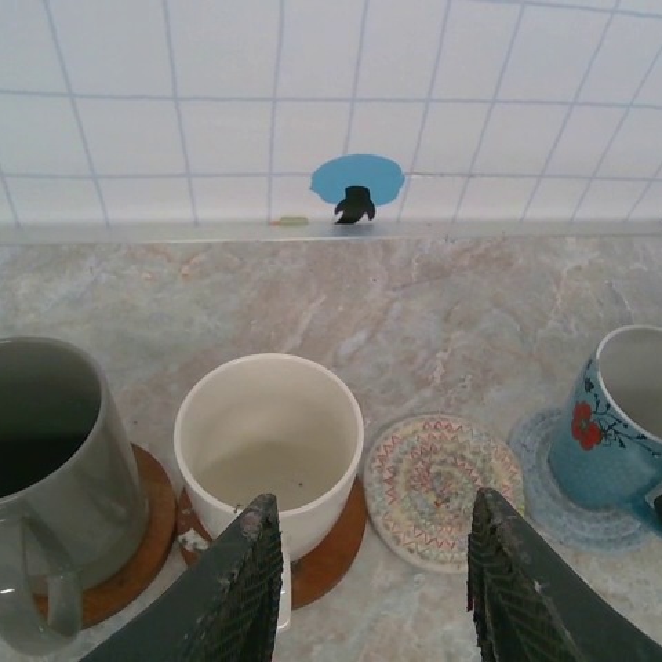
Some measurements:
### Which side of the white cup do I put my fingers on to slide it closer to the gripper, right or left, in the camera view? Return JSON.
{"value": "left"}

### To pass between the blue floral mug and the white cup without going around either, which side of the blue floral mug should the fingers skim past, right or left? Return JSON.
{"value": "left"}

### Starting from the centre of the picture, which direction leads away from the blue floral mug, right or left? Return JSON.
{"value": "left"}

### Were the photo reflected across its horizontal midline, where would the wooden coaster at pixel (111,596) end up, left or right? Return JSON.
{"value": "left"}

